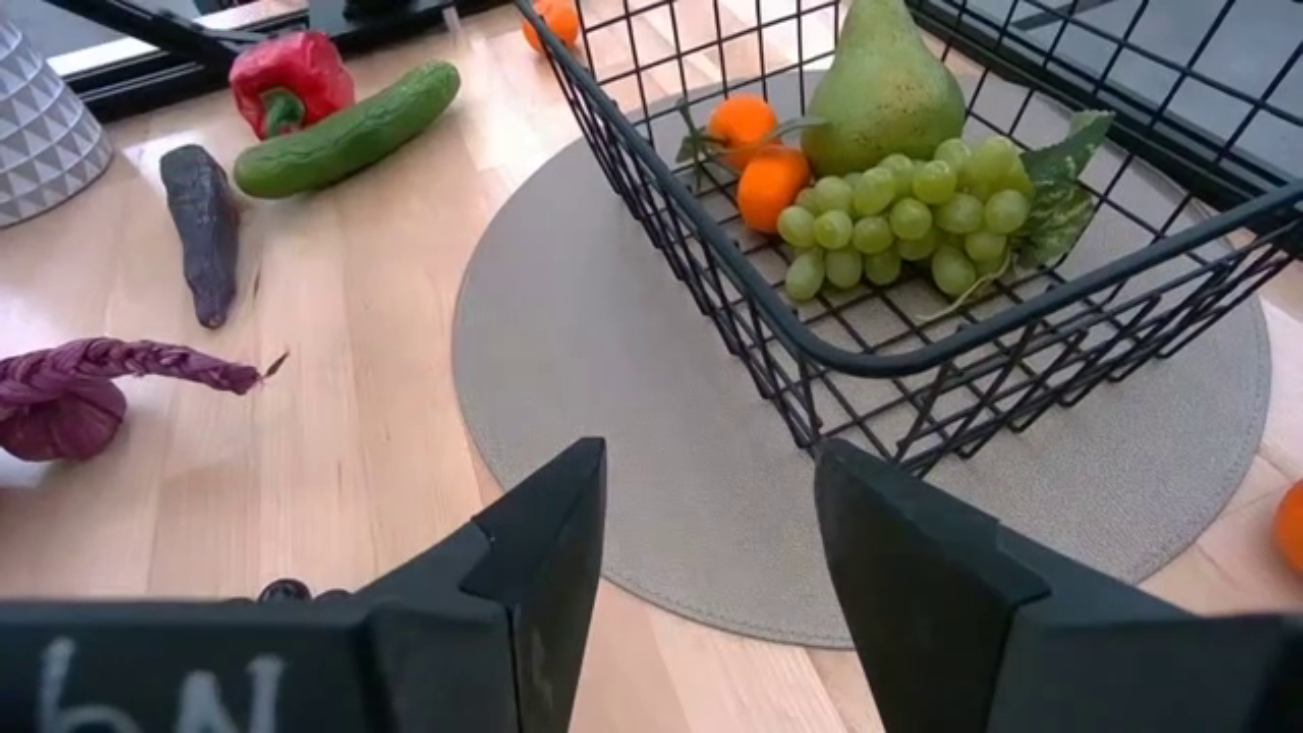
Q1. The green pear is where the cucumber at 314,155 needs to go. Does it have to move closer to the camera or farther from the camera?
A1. closer

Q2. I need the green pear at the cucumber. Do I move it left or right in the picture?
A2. left

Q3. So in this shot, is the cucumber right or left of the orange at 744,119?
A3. left

